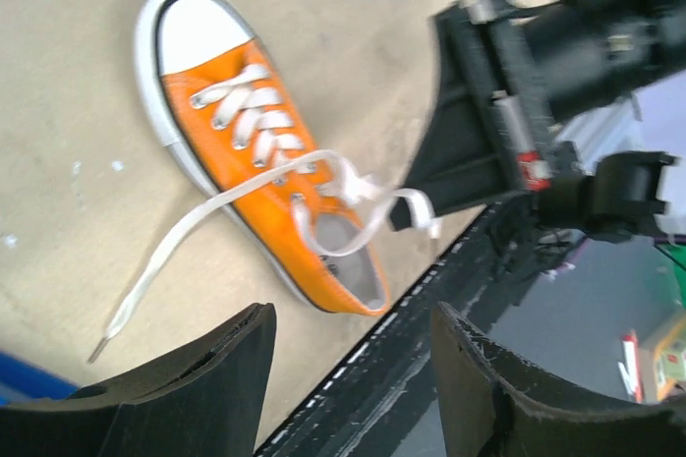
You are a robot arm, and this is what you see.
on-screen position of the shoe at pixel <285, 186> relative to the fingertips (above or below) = above
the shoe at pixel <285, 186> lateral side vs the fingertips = left
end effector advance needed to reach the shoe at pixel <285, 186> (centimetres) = 13
